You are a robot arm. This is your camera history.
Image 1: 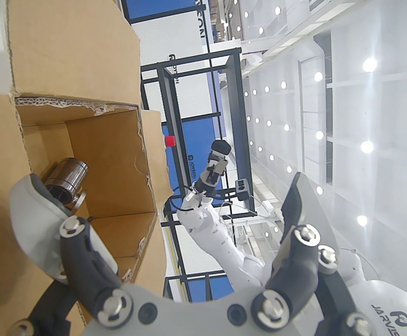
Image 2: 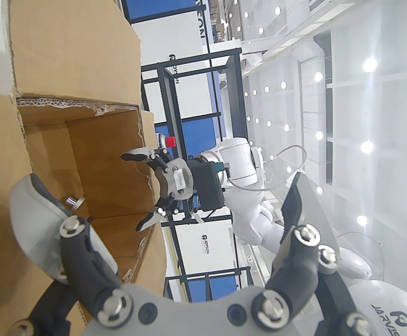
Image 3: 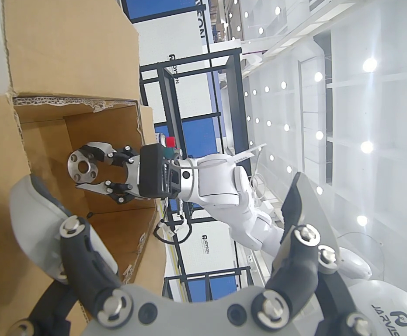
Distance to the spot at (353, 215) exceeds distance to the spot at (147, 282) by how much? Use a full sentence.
From the viewpoint, the spot at (353, 215) is farther than the spot at (147, 282) by approximately 4.526 metres.
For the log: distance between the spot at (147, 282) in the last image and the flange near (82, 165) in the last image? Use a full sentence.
The straight-line distance between the spot at (147, 282) in the last image and the flange near (82, 165) in the last image is 0.210 metres.
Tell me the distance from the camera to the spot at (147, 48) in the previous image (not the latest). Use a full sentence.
The distance from the camera to the spot at (147, 48) in the previous image (not the latest) comes out to 2.812 metres.
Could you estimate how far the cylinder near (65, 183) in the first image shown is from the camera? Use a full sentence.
Relative to the camera, the cylinder near (65, 183) in the first image shown sits at a depth of 0.316 metres.
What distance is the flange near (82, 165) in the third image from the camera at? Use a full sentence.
The distance from the camera to the flange near (82, 165) in the third image is 0.321 metres.
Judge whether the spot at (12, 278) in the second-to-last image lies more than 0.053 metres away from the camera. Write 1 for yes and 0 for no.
1
